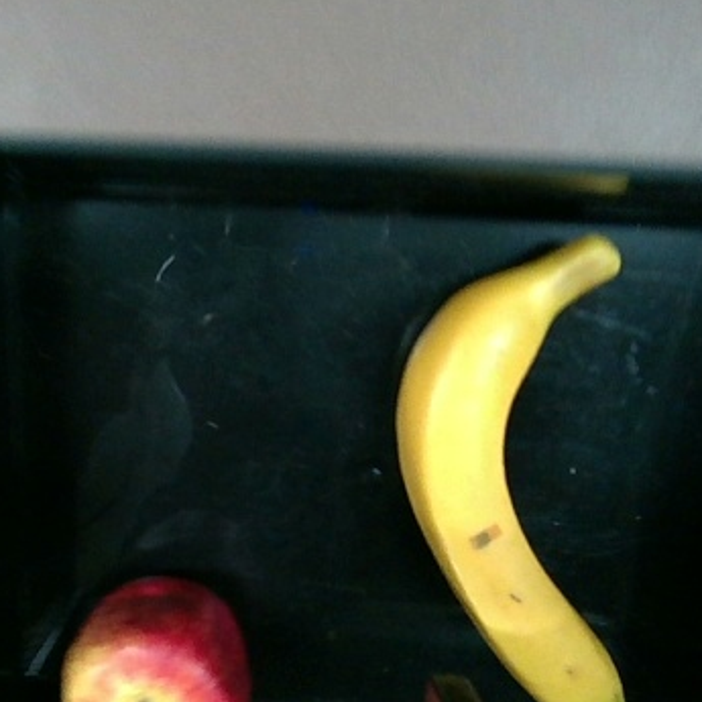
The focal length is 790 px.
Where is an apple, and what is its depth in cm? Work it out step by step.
Position in the image: (157, 678)
Endpoints: (62, 679), (251, 679)
Size in the image = 251 - 62 = 189 px
Physical size ≈ 7.1 cm
Distance from the camera = focal length × physical size / size in the image = 790 × 7.1 / 189 = 29.7 cm
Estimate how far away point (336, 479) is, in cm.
32.2
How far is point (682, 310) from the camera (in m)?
0.29
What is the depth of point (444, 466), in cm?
27.2
